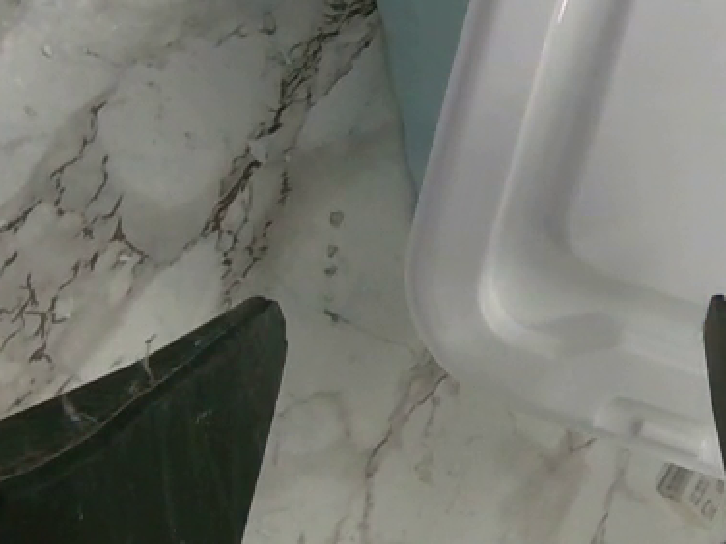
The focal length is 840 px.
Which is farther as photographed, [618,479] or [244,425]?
[618,479]

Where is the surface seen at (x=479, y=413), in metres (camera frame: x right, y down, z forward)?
(0.049, 0.058, 0.347)

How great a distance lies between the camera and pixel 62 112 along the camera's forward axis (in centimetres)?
27.4

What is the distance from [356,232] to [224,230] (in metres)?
0.048

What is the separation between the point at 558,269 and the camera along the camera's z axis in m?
0.175

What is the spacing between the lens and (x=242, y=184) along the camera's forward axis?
0.978ft

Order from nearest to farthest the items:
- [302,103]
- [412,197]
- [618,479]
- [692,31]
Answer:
1. [692,31]
2. [302,103]
3. [412,197]
4. [618,479]

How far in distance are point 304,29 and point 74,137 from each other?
0.276ft

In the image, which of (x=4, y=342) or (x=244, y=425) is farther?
(x=4, y=342)

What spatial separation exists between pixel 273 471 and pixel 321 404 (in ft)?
0.091

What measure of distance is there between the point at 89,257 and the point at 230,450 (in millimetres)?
166

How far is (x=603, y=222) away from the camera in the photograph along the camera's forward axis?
17.3 centimetres

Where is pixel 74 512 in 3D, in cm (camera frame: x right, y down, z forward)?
(-2.7, 2.3, 8.9)

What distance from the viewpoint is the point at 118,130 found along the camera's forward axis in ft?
0.920

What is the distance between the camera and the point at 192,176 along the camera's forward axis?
0.291m

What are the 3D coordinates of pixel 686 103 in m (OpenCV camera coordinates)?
(0.067, -0.035, 0.165)

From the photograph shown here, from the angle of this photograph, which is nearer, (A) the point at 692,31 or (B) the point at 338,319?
(A) the point at 692,31

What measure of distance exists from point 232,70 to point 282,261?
68mm

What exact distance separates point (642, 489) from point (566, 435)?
5.7 centimetres

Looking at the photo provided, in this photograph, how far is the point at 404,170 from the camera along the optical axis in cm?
32.4

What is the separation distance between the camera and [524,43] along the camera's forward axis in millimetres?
161

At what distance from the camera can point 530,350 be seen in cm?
17.3

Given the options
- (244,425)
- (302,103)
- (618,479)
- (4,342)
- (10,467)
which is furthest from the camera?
(618,479)
